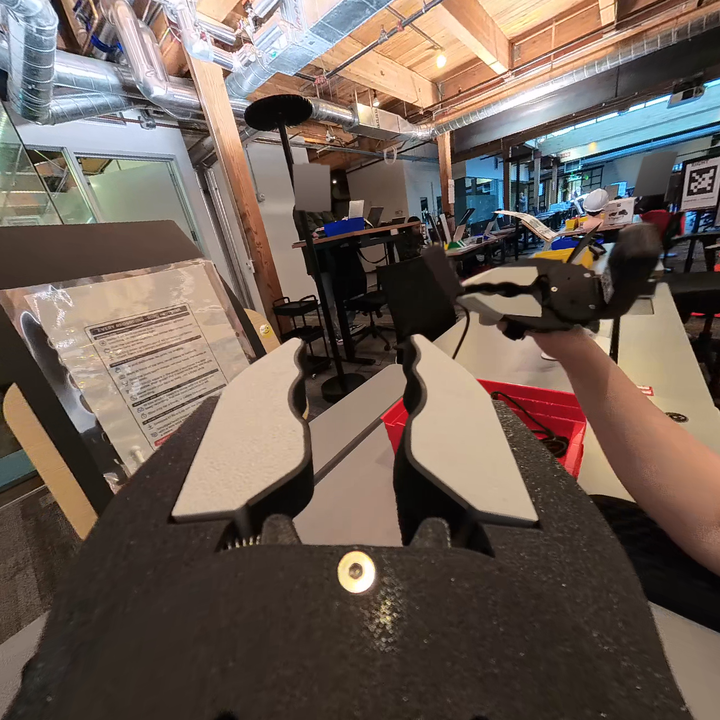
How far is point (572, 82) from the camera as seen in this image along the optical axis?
4.306 meters

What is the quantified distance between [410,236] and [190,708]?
11.347 ft

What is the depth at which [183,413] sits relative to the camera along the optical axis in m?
0.428

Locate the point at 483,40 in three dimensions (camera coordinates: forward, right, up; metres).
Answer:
(3.775, 1.539, 3.991)

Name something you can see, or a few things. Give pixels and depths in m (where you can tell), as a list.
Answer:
- white table (642, 370): 0.798 m
- stand (148, 362): 0.412 m
- coiled black cable (553, 442)
- black floor lamp (311, 249): 2.091 m
- thin black cable (463, 335)
- hub (440, 272): 0.328 m

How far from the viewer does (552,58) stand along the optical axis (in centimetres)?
433.2

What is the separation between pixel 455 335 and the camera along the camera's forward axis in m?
1.302

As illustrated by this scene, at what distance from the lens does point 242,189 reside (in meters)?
2.784

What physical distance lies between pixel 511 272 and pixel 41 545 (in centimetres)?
239.8

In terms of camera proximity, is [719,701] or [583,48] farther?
[583,48]

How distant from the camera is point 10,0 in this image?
1.591 m

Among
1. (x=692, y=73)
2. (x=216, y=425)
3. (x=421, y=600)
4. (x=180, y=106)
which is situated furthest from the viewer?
(x=692, y=73)

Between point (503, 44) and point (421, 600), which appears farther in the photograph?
point (503, 44)

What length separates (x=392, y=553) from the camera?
52 mm

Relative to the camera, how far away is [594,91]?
177.24 inches

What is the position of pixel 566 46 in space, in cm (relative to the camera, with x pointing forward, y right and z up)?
(405.8, 276.8, 420.9)

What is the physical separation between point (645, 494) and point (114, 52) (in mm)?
4322

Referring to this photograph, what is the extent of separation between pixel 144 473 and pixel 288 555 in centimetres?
4.2
